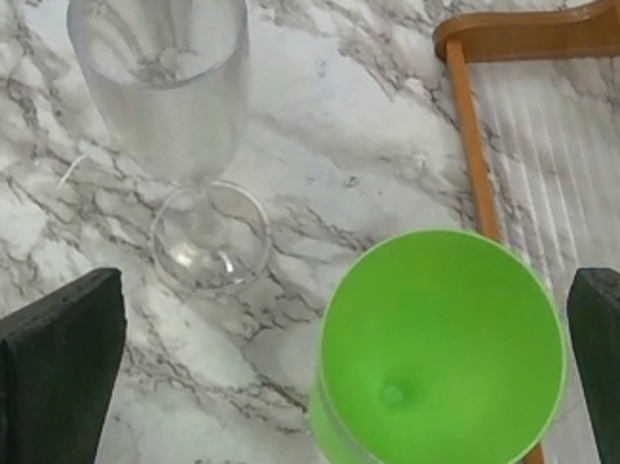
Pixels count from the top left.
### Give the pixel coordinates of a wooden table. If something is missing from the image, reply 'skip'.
skip

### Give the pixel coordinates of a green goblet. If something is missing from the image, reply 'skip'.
(440, 348)

